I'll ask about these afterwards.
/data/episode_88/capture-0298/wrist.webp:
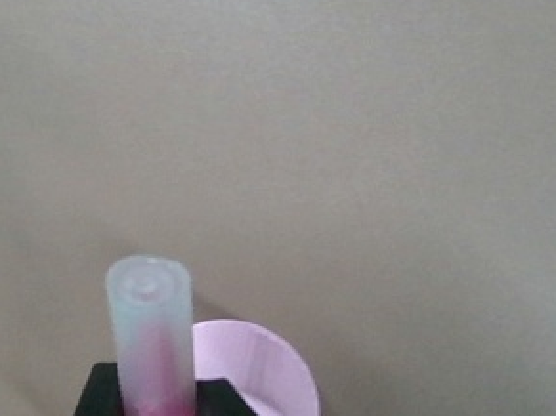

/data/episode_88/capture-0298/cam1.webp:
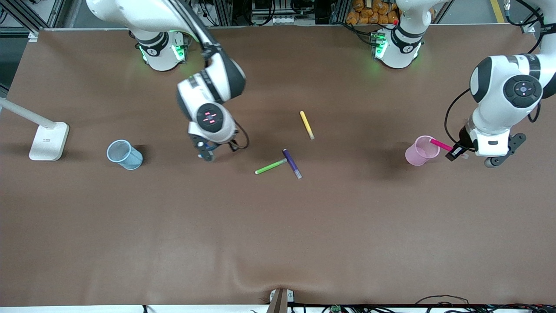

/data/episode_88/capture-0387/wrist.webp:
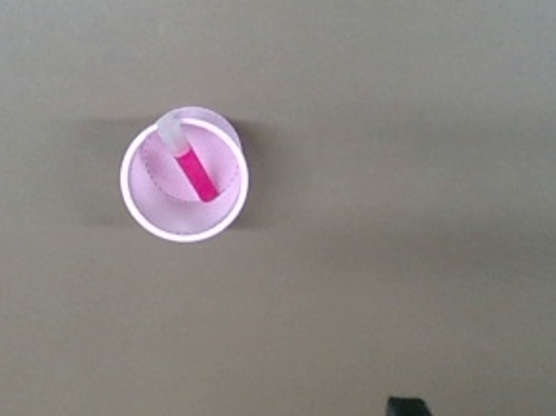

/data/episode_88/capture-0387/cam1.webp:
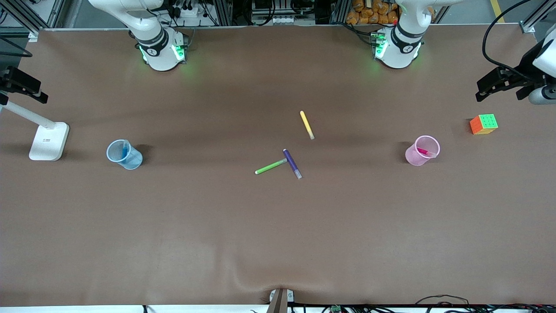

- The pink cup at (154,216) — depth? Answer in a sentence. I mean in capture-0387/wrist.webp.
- The pink cup at (154,216) has a depth from the camera of 54.7 cm.
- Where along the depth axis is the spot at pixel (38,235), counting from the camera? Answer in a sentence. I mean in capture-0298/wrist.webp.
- Measured from the camera, the spot at pixel (38,235) is 33.9 cm away.
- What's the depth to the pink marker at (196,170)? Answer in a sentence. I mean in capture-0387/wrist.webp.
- The camera sees the pink marker at (196,170) at a depth of 56.9 cm.
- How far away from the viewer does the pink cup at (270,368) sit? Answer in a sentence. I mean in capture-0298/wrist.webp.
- From where the picture was taken, the pink cup at (270,368) is about 33.4 cm away.
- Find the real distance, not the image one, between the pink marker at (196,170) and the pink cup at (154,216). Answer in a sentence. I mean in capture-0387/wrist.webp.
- The real-world distance between the pink marker at (196,170) and the pink cup at (154,216) is approximately 5.0 cm.
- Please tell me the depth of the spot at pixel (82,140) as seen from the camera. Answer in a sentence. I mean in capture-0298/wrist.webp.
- From the lens, the spot at pixel (82,140) is about 33.3 cm away.
